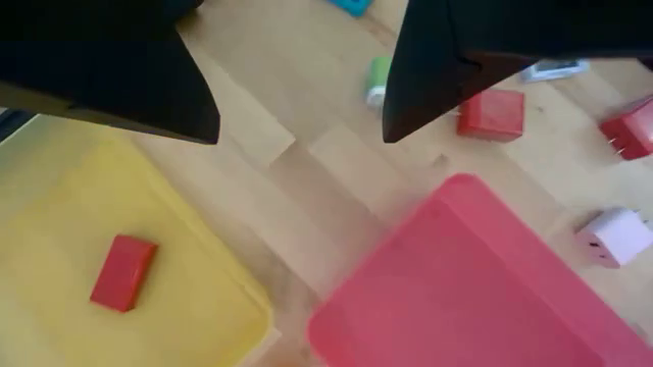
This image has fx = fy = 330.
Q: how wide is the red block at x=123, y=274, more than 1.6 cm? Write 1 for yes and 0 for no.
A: 1
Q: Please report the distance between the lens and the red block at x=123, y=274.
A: approx. 29.1 cm
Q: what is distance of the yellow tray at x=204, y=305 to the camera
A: approx. 30.6 cm
